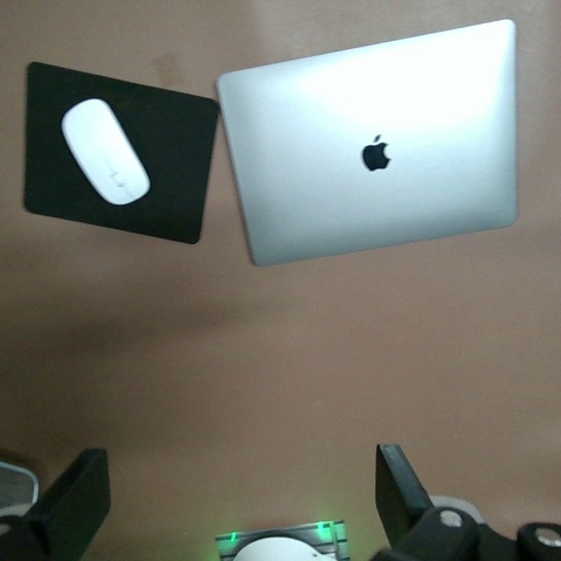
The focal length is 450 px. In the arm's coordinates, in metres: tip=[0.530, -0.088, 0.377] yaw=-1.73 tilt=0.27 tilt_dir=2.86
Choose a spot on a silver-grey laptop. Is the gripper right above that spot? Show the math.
Silver-grey laptop: at (375, 140)
Going straight down, the gripper lands at: (274, 226)
Offset right in the picture ≈ 0.110 m
Offset up in the picture ≈ 0.091 m
Picture right, in the arm's axes = (cos(yaw), sin(yaw)) = (cos(-1.73), sin(-1.73)) = (-0.159, -0.987)
Picture up, in the arm's axes = (-sin(yaw), cos(yaw)) = (0.987, -0.159)
Move = offset right * picture right + offset up * picture up = 0.110 * (-0.159, -0.987) + 0.091 * (0.987, -0.159) = (0.072, -0.123) m
Target = tip + move = (0.530, -0.088) + (0.072, -0.123) = (0.602, -0.211) m
Distance to move = sqrt(0.072^2 + (-0.123)^2) = 0.143 m
Lined up (within 0.02 m)? 0.143 >= 0.02, so no
